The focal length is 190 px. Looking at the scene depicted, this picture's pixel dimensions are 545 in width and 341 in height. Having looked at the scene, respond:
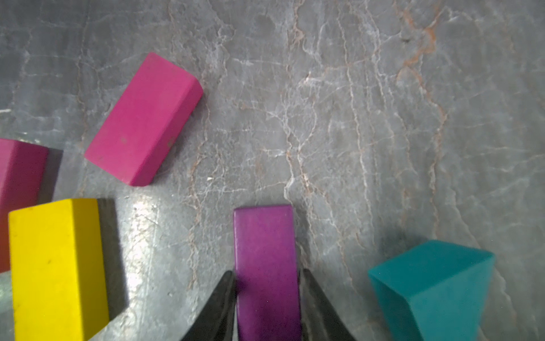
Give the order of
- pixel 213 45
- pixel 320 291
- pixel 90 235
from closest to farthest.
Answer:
pixel 320 291
pixel 90 235
pixel 213 45

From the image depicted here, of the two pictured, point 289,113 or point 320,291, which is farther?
point 289,113

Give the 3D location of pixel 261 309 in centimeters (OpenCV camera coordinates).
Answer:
(-0.2, 5.8, 8.6)

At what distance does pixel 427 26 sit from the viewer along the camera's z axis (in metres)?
0.121

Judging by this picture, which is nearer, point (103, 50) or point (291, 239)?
point (291, 239)

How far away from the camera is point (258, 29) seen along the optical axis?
0.118m

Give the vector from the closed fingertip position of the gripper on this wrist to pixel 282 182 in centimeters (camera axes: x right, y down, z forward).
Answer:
(0.8, -4.4, 1.2)

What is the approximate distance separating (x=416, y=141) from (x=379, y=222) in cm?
5.0

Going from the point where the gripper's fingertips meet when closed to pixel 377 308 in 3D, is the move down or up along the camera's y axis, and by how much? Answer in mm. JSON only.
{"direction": "down", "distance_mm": 17}

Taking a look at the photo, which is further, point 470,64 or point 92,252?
point 470,64

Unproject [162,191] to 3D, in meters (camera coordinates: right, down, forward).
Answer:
(-0.058, 0.011, 0.105)

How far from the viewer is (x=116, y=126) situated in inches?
3.71

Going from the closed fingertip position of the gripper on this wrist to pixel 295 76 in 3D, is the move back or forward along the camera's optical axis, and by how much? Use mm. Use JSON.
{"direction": "forward", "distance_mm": 20}

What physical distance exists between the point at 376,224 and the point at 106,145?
0.145 metres

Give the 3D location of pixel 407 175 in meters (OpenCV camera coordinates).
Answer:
(0.081, 0.003, 0.109)

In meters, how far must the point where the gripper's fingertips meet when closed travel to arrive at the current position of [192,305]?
0.042

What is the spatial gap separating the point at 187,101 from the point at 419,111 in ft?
0.439

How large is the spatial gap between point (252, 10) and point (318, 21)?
0.042 metres

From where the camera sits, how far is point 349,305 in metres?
0.100

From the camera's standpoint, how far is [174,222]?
0.340ft

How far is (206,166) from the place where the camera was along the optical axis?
0.353ft

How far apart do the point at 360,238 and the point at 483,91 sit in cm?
11.5

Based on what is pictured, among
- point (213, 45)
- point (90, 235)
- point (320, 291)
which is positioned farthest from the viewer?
point (213, 45)

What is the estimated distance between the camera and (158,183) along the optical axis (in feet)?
0.347

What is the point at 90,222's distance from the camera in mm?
97

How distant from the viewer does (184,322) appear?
9.7 cm

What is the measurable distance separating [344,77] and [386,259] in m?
0.100
